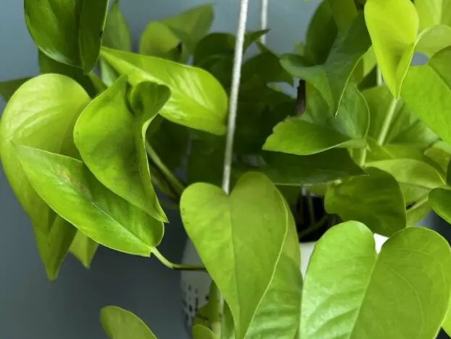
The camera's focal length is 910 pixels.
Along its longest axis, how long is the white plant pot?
121 mm.
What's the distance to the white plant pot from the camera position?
514 mm.
